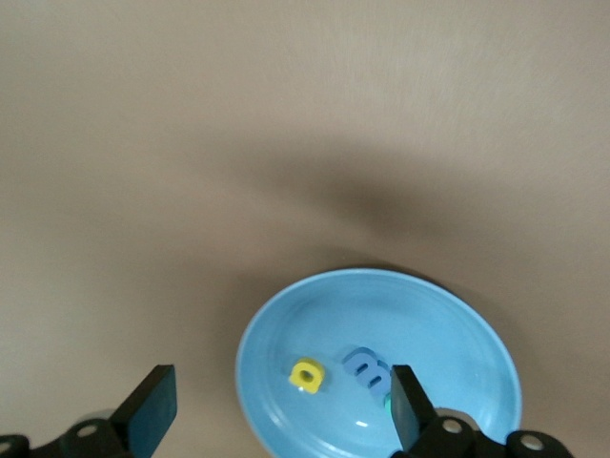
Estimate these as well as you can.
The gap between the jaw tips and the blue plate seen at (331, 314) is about 0.107 m.
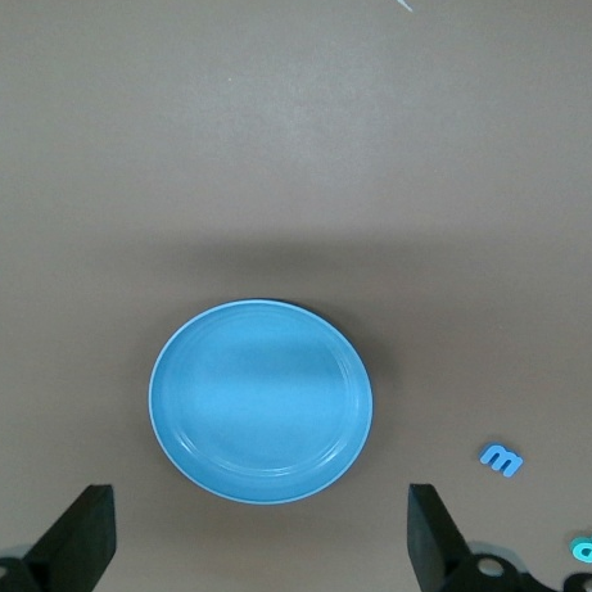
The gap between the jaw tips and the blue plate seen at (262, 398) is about 0.294 m.
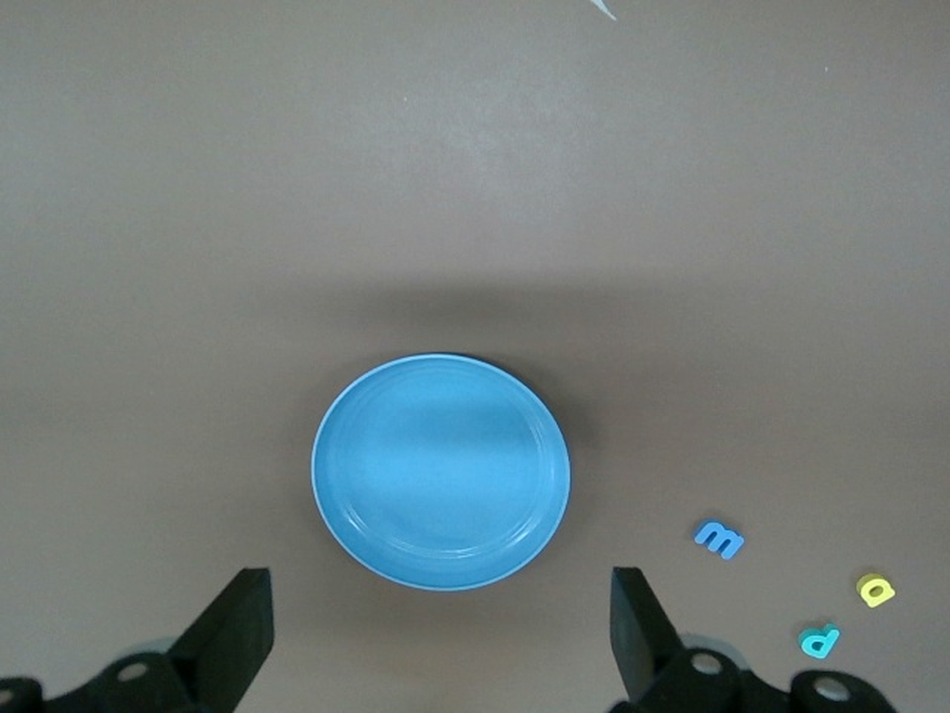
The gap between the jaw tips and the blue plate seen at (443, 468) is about 0.294 m.
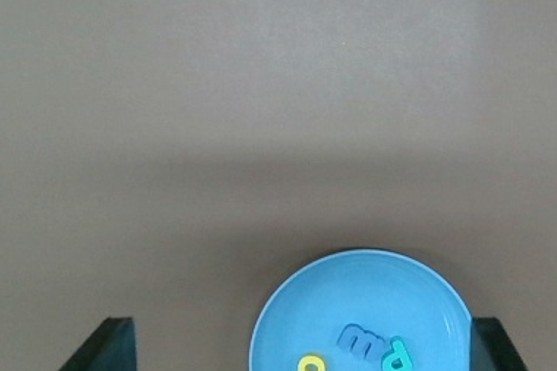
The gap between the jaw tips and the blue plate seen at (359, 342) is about 0.363 m.
